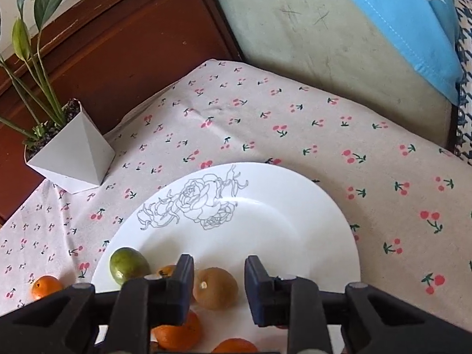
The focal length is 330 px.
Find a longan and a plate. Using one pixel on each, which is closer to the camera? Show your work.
Longan: pixel (216, 288), depth ≈ 19.0 cm
Plate: pixel (286, 207), depth ≈ 22.8 cm
Depths: 19.0 < 22.8
Answer: longan
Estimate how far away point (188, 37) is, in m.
0.431
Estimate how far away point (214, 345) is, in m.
0.190
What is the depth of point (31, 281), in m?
0.319
